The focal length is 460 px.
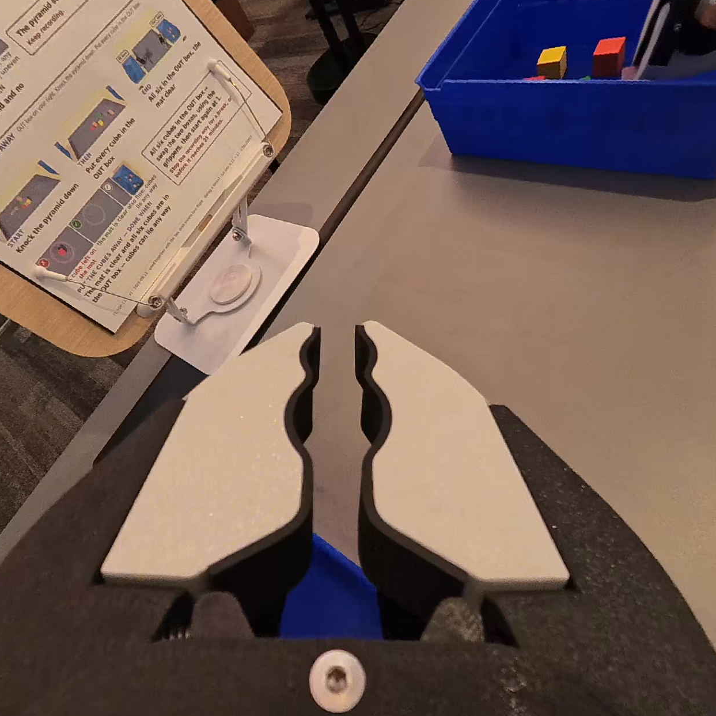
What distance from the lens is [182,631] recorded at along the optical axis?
0.061 m

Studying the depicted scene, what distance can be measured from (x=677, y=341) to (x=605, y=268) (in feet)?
0.291

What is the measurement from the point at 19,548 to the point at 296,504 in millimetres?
39

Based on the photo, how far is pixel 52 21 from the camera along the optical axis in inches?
14.19

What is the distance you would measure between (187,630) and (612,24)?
68.9 cm

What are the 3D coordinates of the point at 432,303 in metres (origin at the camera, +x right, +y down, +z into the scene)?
(0.074, -0.056, 0.469)

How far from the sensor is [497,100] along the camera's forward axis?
0.450 metres

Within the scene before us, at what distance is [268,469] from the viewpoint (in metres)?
0.079

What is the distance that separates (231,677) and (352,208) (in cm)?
58.4

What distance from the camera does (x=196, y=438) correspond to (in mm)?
85

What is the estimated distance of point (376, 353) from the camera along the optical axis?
4.43 inches

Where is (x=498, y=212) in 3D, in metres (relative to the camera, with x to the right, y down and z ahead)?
(0.147, -0.153, 0.493)

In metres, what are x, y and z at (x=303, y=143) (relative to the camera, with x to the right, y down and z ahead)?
(-0.085, -0.327, 0.703)

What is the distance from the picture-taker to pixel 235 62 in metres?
0.450

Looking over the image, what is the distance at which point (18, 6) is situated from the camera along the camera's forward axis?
34.8 cm

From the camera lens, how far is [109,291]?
404 mm

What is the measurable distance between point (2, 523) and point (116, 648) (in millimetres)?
2126
